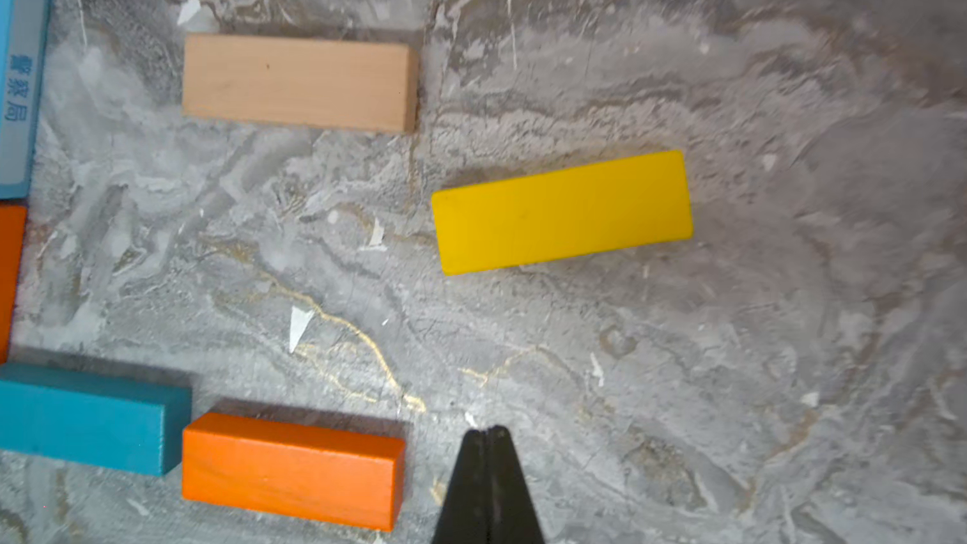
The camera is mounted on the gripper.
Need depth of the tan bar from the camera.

around 164 mm

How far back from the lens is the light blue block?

around 175 mm

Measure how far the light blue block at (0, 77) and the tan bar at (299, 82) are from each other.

around 129 mm

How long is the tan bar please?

around 93 mm

